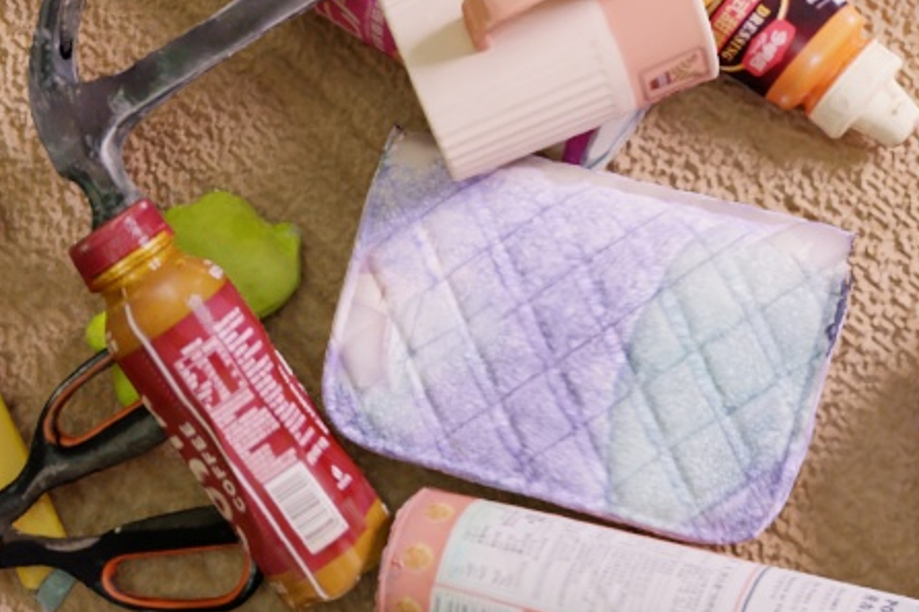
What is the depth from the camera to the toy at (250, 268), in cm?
82.9
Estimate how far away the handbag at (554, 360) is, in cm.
76.2
